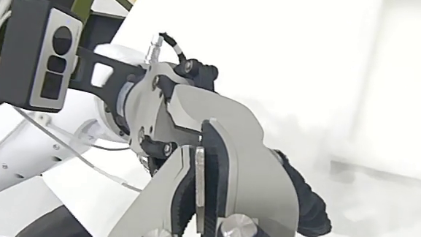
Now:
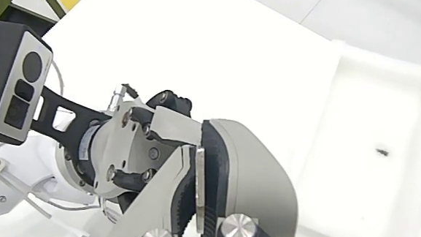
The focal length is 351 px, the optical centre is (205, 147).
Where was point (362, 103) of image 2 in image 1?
[415, 32]
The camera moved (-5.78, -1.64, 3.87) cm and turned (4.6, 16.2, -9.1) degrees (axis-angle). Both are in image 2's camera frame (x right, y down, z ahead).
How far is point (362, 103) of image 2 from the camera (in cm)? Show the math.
Match in image 1: (415, 32)
Lens distortion: too large to triangulate
Depth by eye ≈ 47.0 cm
